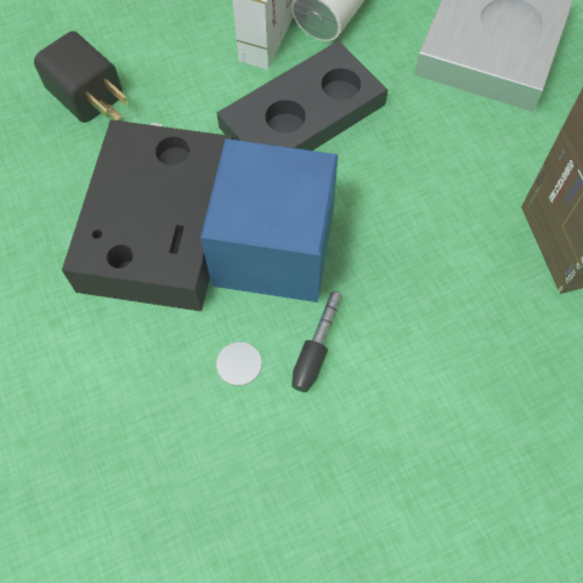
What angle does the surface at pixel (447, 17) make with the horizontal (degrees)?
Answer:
0
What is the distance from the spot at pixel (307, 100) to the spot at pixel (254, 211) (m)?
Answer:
0.106
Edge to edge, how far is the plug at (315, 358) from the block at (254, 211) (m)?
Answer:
0.004
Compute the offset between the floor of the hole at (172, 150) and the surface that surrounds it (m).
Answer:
0.010
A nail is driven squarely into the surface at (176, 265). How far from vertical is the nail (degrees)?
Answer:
0
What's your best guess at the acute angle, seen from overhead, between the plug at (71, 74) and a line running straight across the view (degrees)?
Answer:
46
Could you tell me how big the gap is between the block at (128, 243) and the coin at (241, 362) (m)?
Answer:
0.023
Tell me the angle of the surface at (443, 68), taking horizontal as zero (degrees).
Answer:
90
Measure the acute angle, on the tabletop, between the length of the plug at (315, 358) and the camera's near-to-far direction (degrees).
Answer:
22
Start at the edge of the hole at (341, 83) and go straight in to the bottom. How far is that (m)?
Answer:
0.011
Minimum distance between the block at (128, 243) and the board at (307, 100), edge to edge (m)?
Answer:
0.006
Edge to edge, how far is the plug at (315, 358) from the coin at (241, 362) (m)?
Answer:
0.016
